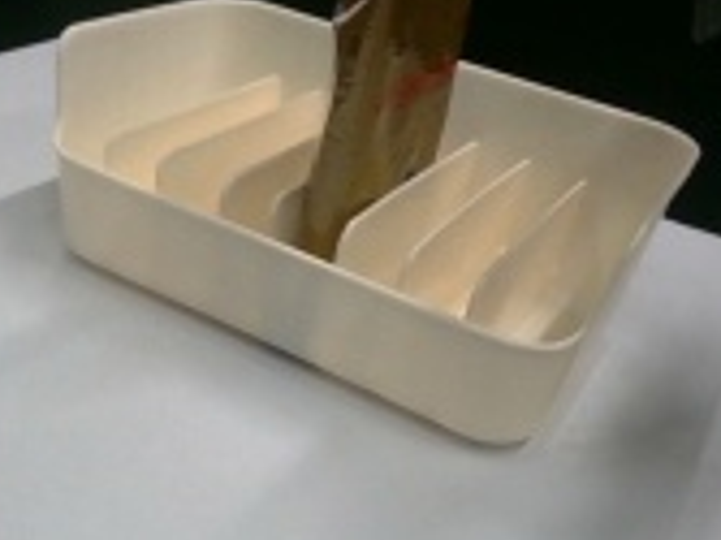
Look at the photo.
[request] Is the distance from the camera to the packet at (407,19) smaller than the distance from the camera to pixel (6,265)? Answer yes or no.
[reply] Yes
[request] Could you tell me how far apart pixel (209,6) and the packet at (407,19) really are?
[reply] 15.4cm
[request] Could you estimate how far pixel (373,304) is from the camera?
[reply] 32.0cm
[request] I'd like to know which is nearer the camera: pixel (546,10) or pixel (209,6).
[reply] Pixel (209,6)
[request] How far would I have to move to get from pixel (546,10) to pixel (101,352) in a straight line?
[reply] 74.8cm
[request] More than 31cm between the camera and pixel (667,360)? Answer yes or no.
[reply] Yes
